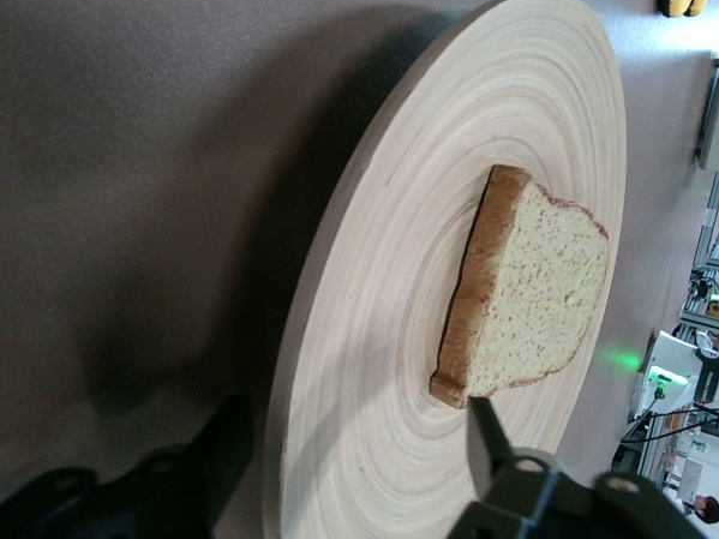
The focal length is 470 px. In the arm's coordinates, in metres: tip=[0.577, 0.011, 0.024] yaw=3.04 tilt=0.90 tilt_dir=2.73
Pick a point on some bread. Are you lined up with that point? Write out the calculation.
Bread: at (534, 265)
Spot straight below the gripper: (348, 426)
Error right in the picture ≈ 0.129 m
Error up in the picture ≈ 0.025 m
Picture right, in the arm's axes = (cos(yaw), sin(yaw)) = (cos(3.04), sin(3.04)) = (-0.995, 0.101)
Picture up, in the arm's axes = (-sin(yaw), cos(yaw)) = (-0.101, -0.995)
Move = error right × picture right + error up × picture up = 0.129 × (-0.995, 0.101) + 0.025 × (-0.101, -0.995) = (-0.131, -0.012) m
Goal = tip + move = (0.577, 0.011) + (-0.131, -0.012) = (0.446, -0.001) m
Distance to move = √((-0.131)² + (-0.012)²) = 0.132 m
Lined up (within 0.02 m)? 0.132 ≥ 0.02, so no
